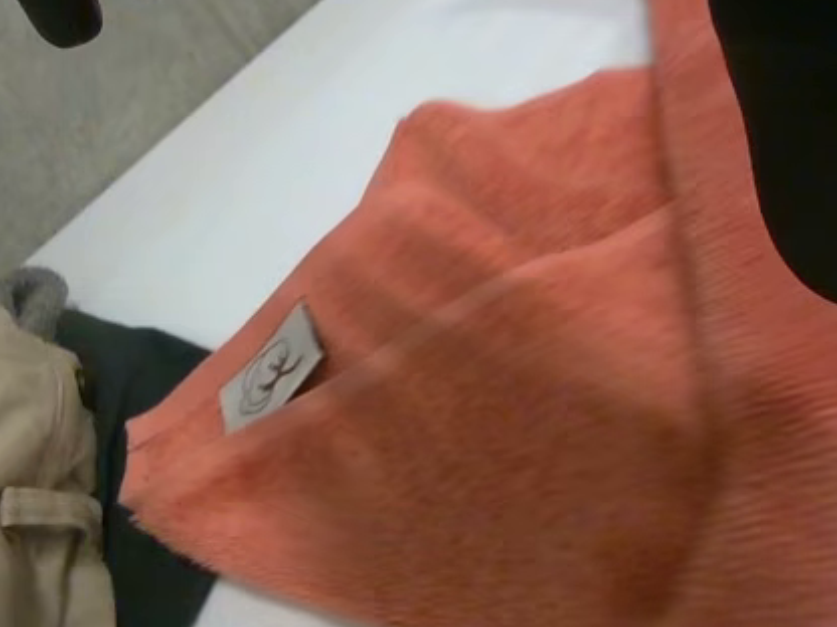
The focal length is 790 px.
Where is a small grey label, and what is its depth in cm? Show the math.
Pixel: (270, 370)
Edge pixels: (226, 428), (314, 329)
Size in pixels = sqrt((314 - 226)^2 + (428 - 329)^2) = 132 px
Actual size: about 4.9 cm
Distance from the camera = focal length * actual size / size in pixels = 790 * 4.9 / 132 = 29.3 cm
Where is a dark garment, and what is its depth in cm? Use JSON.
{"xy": [143, 362], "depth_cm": 36.1}
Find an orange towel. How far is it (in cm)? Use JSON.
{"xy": [576, 396], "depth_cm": 19.4}
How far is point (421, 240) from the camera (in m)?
0.27
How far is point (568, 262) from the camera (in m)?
0.22
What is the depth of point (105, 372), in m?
0.36
